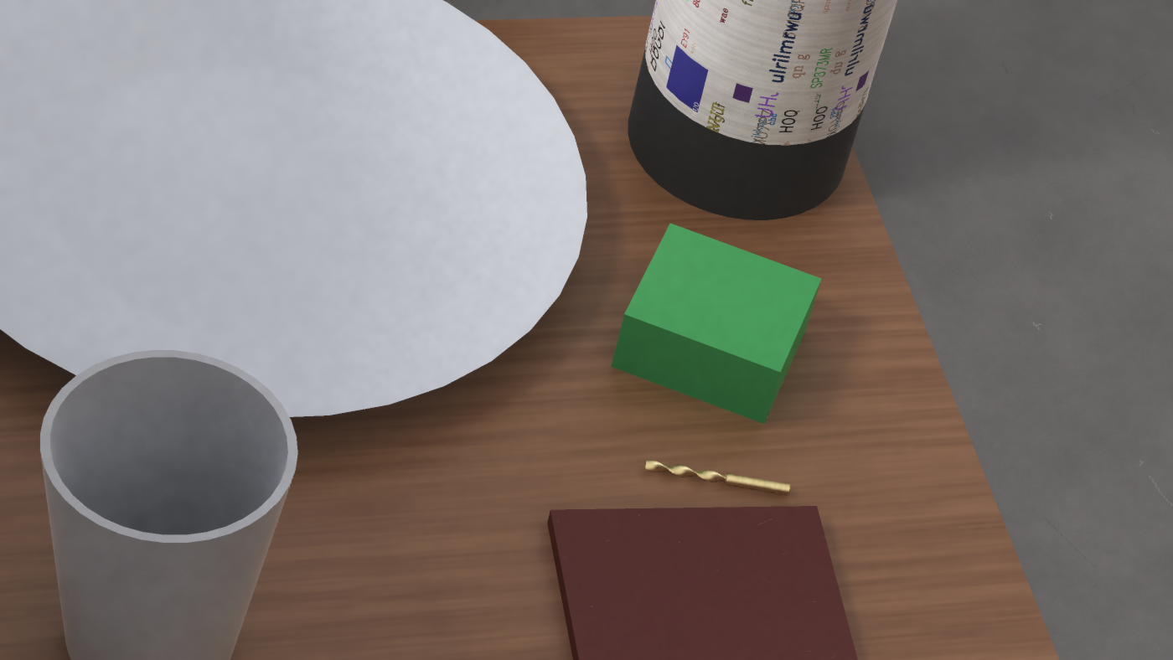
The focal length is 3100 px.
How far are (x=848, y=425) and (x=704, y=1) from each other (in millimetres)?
164

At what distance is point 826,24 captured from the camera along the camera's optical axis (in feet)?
3.70

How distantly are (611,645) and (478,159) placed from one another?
0.23 metres

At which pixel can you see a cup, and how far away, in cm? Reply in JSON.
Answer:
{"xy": [164, 478], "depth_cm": 100.0}

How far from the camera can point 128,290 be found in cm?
111.2

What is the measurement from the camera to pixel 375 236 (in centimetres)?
115.1

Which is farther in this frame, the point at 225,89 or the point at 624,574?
the point at 225,89

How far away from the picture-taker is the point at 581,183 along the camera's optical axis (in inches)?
45.81

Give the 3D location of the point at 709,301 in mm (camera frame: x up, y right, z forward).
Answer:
(10, 44, 1122)

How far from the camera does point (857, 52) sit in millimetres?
1148

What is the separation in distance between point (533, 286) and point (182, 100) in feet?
0.54

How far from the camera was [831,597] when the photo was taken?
1062 millimetres

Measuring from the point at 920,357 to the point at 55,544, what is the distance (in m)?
0.36

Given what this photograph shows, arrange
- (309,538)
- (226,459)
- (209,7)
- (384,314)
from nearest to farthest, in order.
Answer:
(226,459)
(309,538)
(384,314)
(209,7)

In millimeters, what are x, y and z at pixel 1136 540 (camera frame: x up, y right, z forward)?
(-76, 198, 1114)

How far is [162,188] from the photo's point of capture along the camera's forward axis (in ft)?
3.77

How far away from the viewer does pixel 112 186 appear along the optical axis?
1.15m

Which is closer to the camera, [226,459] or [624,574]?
[226,459]
